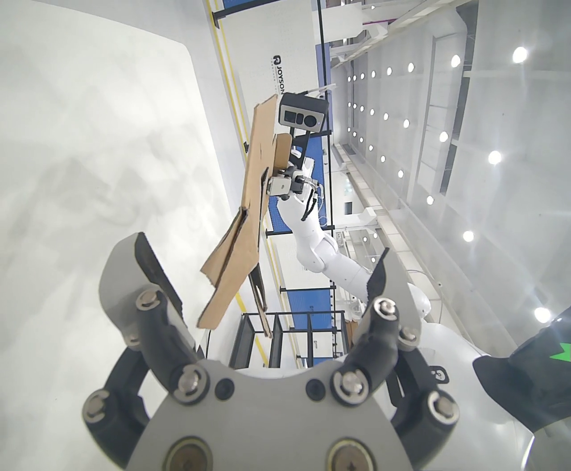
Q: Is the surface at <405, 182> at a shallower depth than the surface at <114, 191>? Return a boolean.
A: false
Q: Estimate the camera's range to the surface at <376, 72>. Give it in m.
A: 5.6
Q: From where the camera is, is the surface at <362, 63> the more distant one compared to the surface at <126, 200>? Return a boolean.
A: true
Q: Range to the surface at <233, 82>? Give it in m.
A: 2.5
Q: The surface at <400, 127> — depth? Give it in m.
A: 5.1
